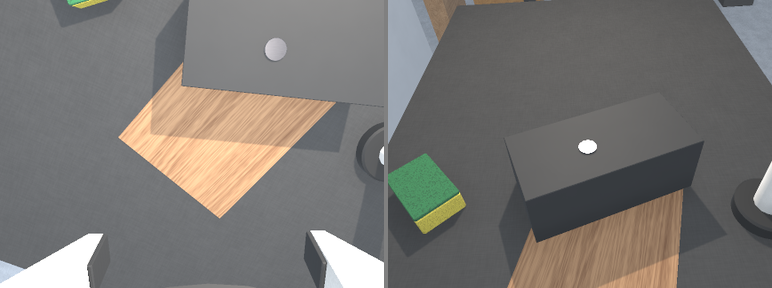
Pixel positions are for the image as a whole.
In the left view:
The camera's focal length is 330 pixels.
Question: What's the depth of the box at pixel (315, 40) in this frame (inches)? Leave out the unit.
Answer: 14.0

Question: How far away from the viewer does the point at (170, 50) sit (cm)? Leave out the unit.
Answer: 45.9

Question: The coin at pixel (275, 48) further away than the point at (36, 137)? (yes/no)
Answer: no

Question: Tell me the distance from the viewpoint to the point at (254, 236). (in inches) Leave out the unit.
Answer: 21.3

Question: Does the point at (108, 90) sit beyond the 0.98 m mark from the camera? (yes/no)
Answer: no

